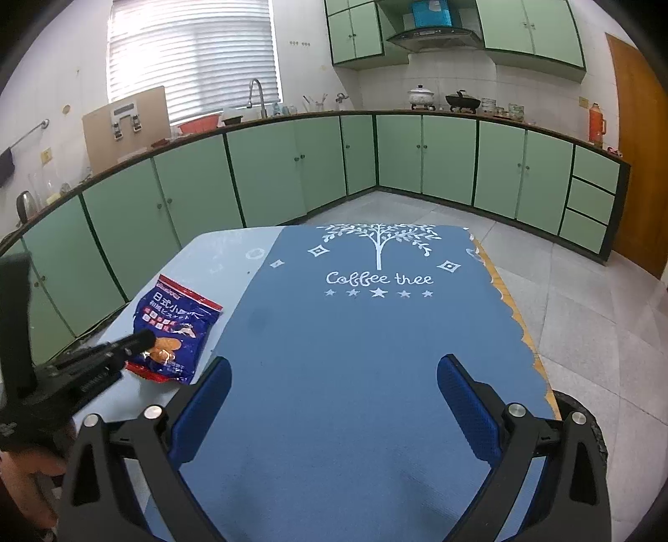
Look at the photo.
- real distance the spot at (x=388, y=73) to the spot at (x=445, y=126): 45.5 in.
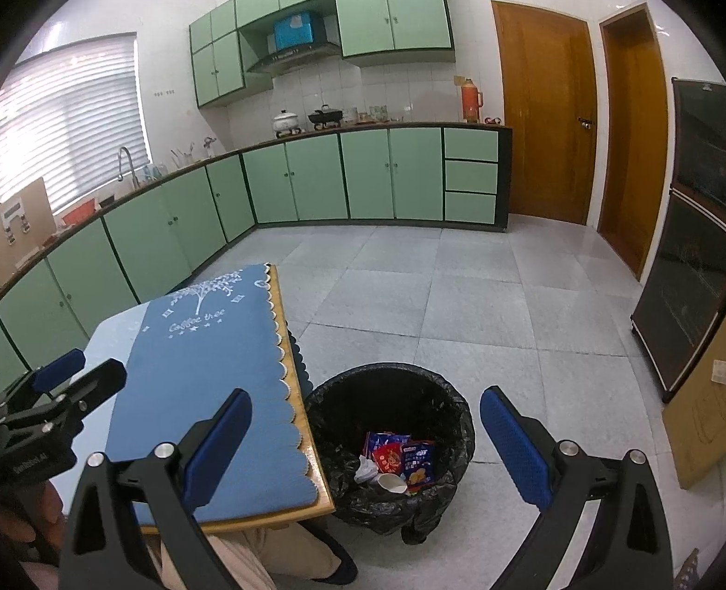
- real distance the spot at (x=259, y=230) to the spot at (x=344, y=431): 88.4 in.
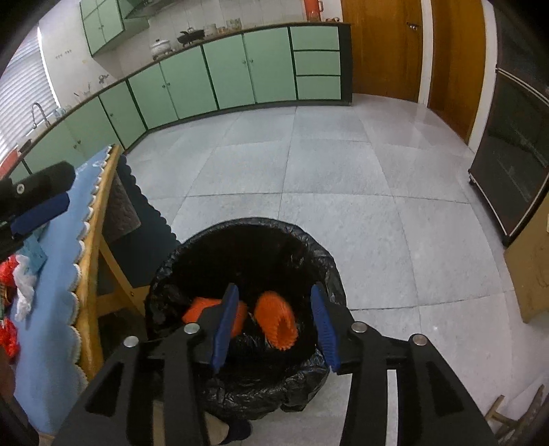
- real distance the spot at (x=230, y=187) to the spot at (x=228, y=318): 37.2 in.
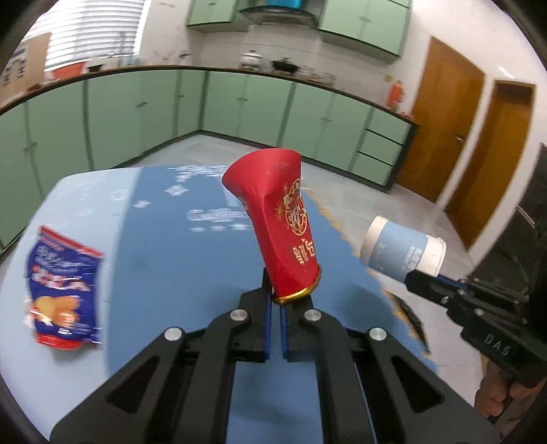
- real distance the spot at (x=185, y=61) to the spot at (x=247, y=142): 53.6 in.
